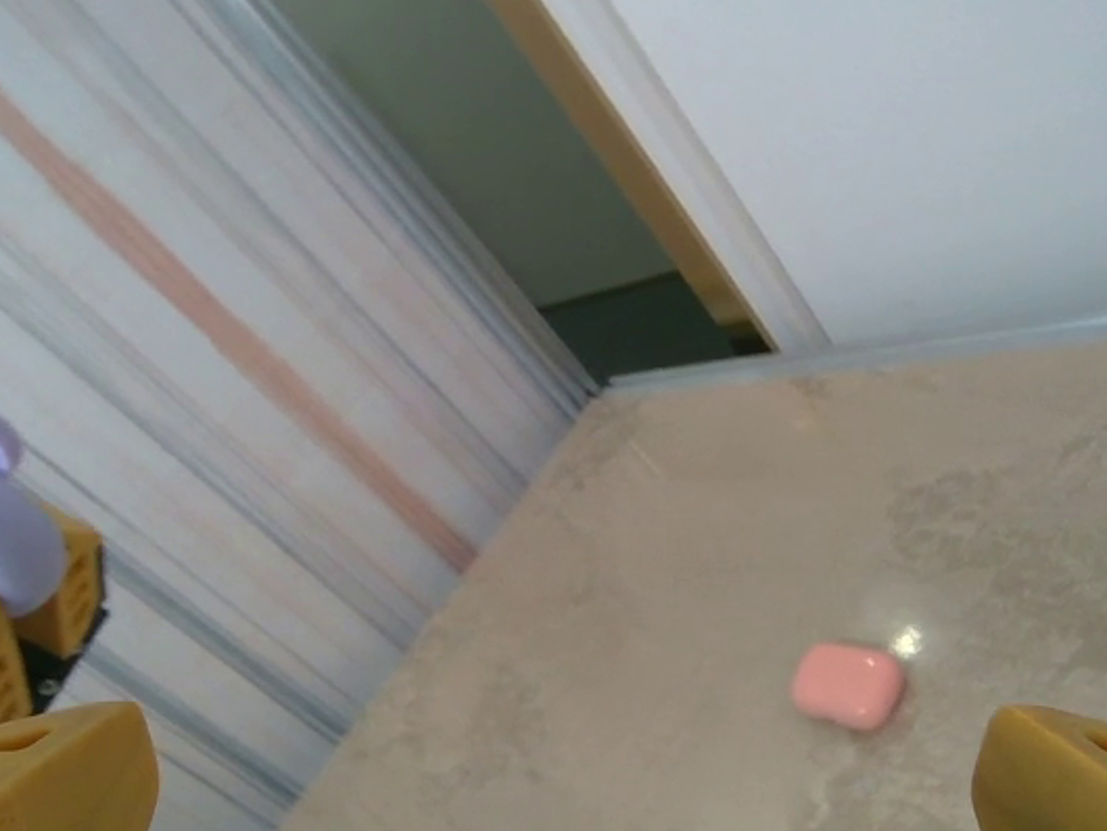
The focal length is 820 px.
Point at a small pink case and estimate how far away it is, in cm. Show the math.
Location: (851, 685)
Edges: (799, 669), (899, 699)
Size in pixels = √((899 - 799)² + (699 - 669)²) = 104 px
Real size ≈ 5.7 cm
Depth = focal length × real size / size in pixels = 820 × 5.7 / 104 = 44.9 cm
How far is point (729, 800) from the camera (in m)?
0.47
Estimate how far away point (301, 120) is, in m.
0.83
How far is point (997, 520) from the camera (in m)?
0.48
